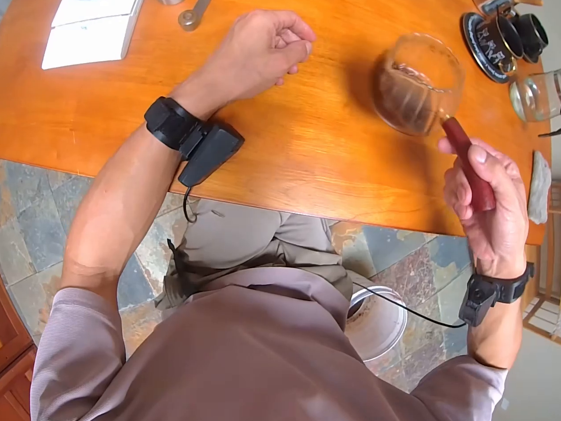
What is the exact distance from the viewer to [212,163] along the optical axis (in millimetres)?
247

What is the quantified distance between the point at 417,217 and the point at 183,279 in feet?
1.184

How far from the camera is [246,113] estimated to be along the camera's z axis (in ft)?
0.916

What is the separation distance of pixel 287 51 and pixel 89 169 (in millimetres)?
256

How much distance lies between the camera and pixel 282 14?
21.7 cm

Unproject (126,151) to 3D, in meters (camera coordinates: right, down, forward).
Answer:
(-0.141, -0.052, 0.217)

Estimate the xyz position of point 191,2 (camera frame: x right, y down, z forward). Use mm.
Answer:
(-112, -257, 254)

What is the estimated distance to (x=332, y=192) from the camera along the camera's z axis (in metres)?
0.310

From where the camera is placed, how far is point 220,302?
1.177 ft

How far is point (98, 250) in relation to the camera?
0.715ft

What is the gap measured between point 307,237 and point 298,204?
19.1cm

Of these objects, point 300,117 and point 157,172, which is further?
point 300,117

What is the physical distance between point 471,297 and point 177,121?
31.3 cm

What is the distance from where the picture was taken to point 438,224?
0.331 meters

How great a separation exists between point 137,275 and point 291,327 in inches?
34.37

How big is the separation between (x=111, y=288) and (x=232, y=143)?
19.6cm

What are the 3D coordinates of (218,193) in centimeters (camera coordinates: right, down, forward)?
(-6.8, -1.9, 29.2)

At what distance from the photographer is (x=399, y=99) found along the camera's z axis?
0.213 meters

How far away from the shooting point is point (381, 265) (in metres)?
1.143

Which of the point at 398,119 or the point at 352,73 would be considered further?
the point at 352,73

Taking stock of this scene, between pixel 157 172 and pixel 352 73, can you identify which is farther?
pixel 352 73
